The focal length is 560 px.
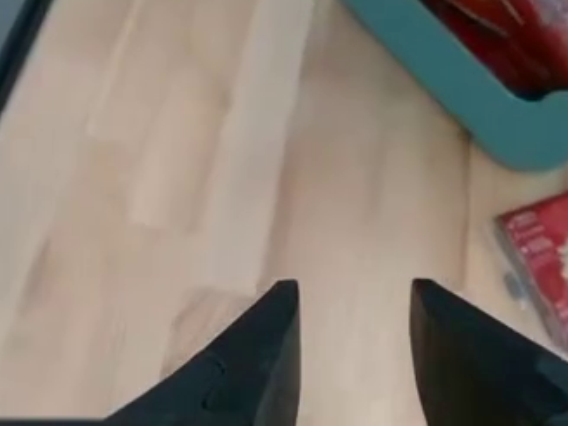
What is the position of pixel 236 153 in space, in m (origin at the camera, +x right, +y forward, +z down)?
(-0.033, 0.397, -0.042)

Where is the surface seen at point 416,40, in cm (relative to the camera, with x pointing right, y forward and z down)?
(9.5, 39.6, -12.4)

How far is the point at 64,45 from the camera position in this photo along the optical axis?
0.417 metres

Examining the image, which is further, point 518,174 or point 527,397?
point 518,174

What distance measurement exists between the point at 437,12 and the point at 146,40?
0.219 m

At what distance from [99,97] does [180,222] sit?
113mm

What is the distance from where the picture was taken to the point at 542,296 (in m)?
0.365

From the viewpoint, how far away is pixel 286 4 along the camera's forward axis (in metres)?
0.454

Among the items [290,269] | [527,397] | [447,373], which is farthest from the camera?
[290,269]

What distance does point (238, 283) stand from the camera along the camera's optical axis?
0.361 meters

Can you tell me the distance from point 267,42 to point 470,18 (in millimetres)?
155

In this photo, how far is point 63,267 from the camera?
35.4 centimetres

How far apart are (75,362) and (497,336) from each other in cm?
30.4

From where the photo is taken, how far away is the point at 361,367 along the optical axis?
1.141 feet

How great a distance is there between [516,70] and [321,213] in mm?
181

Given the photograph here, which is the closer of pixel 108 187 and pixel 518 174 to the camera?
pixel 108 187

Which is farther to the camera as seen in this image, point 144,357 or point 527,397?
point 144,357

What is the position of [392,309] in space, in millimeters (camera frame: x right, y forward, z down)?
(71, 364, 63)

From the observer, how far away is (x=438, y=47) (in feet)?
1.238

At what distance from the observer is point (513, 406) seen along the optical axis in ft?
0.208

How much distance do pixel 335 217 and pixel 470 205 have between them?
0.331 feet

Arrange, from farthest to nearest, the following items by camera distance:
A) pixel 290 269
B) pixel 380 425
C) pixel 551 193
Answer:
1. pixel 551 193
2. pixel 290 269
3. pixel 380 425

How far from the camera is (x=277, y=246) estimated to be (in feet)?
1.225
